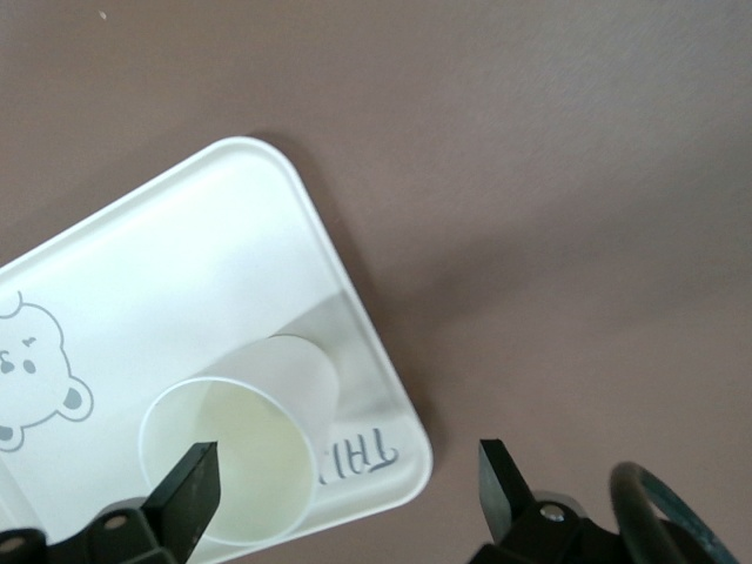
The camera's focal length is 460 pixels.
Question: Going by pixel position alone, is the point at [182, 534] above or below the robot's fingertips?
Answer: below

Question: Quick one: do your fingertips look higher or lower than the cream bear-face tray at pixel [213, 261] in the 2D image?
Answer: lower

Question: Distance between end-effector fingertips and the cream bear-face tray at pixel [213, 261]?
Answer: 0.142 metres

